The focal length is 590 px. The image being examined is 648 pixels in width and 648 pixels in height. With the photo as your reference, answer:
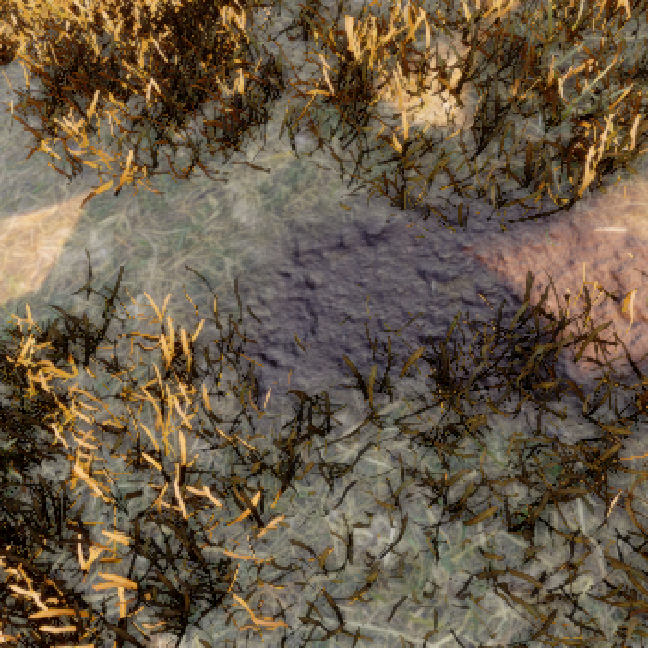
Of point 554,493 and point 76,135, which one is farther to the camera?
point 76,135

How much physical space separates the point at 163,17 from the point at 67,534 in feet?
17.2

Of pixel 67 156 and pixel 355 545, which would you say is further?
pixel 67 156

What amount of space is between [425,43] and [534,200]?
1997 mm

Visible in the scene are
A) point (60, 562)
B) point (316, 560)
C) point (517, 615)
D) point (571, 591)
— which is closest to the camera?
point (571, 591)

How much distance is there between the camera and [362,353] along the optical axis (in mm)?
4020

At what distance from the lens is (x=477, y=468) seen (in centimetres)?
350

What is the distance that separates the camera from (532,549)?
2.92 meters

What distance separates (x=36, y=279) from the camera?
4885 millimetres

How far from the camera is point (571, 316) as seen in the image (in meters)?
3.91

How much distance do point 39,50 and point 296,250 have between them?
4.16 meters

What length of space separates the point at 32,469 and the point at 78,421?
44 cm

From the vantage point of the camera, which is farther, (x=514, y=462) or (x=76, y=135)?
(x=76, y=135)

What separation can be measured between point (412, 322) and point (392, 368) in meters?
0.37

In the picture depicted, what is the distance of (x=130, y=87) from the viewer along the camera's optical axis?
5603 mm

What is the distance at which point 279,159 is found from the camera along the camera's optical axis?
16.7ft

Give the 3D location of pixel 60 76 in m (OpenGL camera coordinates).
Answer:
(-2.86, 2.67, -6.11)

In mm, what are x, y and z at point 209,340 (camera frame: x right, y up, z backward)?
(-857, -119, -4281)

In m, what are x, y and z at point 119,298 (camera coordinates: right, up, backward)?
(-1.56, 0.20, -4.34)

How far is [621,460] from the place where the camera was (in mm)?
3390

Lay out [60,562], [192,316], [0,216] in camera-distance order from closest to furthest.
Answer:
[60,562] < [192,316] < [0,216]

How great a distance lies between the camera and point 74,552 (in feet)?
11.1

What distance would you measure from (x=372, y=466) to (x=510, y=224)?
6.67 feet
